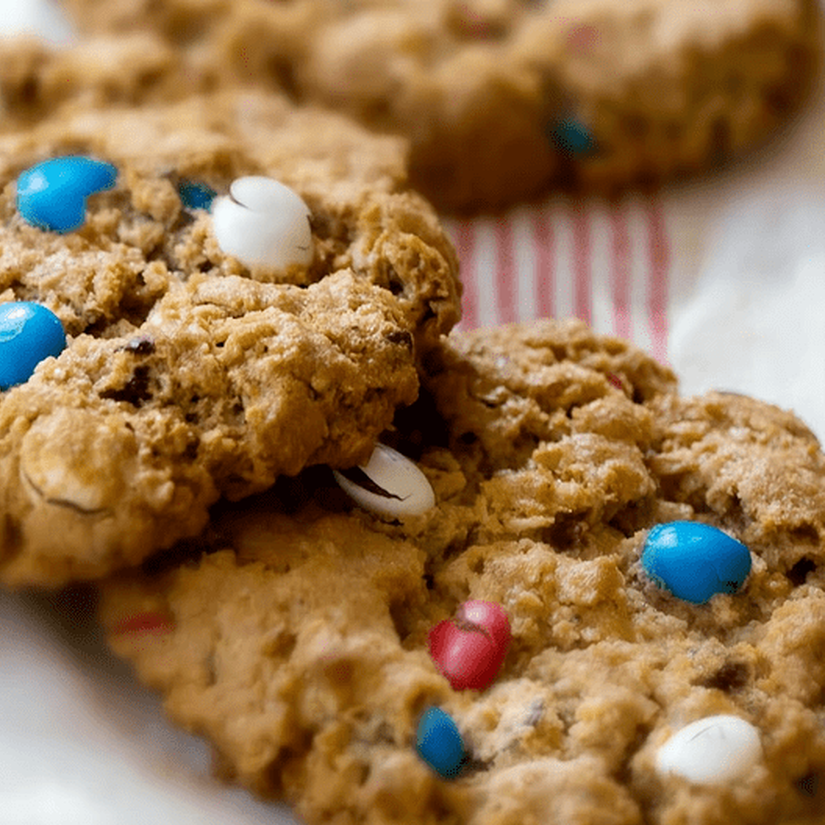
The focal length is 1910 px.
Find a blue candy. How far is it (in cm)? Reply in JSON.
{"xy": [696, 560], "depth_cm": 22.2}
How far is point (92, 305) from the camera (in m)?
0.227
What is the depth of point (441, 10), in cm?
31.1
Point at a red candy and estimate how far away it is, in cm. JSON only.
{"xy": [471, 644], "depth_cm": 21.4}
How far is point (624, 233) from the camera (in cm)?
31.0
